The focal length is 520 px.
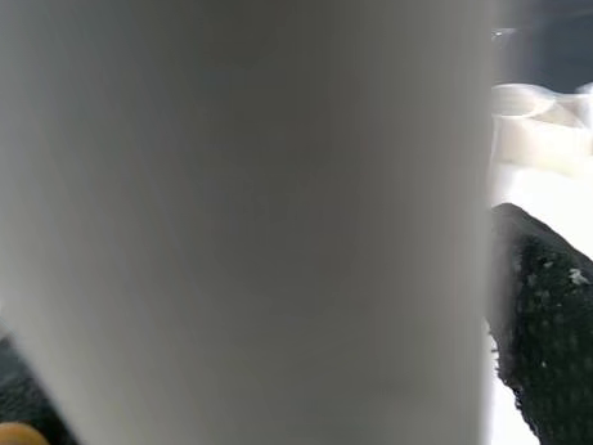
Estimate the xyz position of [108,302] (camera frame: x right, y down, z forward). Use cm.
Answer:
(-2.0, 0.9, 5.6)

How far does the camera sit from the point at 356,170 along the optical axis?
4.9cm

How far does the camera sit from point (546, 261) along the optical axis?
7.2 cm

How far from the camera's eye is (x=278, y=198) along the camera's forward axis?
0.048 metres

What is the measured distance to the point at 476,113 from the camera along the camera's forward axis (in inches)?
2.13

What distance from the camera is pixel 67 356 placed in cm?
6.1

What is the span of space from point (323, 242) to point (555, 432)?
0.150 feet

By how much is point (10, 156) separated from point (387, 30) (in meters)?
0.036

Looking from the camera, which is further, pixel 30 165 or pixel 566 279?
pixel 566 279

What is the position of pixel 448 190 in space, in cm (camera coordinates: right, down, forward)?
(1.7, -0.3, 5.7)

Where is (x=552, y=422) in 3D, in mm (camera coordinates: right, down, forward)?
(35, 27, 71)

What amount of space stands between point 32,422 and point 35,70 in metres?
0.042

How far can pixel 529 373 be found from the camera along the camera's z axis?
0.076 meters

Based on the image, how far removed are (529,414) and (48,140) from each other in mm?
73

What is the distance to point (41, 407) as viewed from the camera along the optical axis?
2.48 inches

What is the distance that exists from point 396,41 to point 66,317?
0.149ft

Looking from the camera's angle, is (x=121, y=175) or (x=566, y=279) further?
(x=566, y=279)

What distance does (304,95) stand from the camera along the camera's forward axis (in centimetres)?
4.5

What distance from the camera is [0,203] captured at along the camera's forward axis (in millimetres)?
51

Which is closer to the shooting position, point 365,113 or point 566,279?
point 365,113
